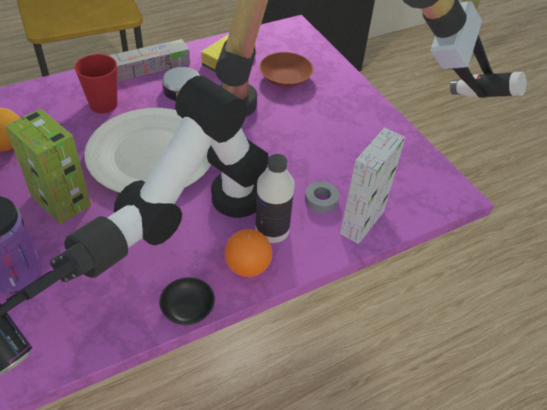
### If I'm looking through this camera, how far away is the box at x=49, y=165? (Unit: metres) Round it. Just the number.
0.9

### ok so the bottle at x=493, y=84 and the bowl at x=186, y=301, which one is further away from the camera in this shot
bottle

### Who's closer to the camera, the spot at pixel x=134, y=90 or the spot at pixel x=154, y=172?
spot at pixel x=154, y=172

### From this vantage point, how far off is the spot at pixel x=81, y=140? (Unit: metres) Round it. Just the number.
1.2

### What's the camera's distance to the spot at pixel x=332, y=78? (Unit: metres) Round it. Just the number.
1.4

### How far is the bottle at x=493, y=84 located from the box at x=49, y=165? (Unit: metres) Round it. Just the number.
0.8

